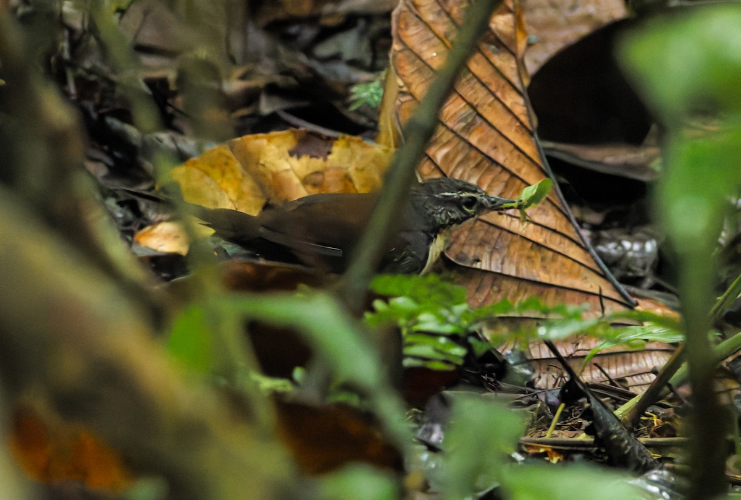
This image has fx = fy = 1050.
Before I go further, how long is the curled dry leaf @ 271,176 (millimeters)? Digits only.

153

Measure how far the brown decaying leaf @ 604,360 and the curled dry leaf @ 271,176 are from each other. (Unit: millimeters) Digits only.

217

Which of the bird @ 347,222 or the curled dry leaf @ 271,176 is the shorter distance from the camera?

bird

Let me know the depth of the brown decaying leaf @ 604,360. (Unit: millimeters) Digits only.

534

